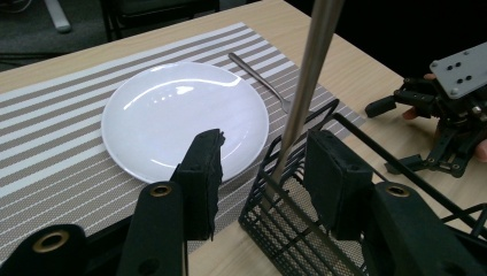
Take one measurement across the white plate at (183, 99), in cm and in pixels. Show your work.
Physical span ~ 19.9 cm
Edge pixels: (101, 124), (267, 119)
Apparent span = sqrt((267 - 101)**2 + (124 - 119)**2) = 166 px
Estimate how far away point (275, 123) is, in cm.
34.2
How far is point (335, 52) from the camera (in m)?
0.47
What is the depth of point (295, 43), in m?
0.47
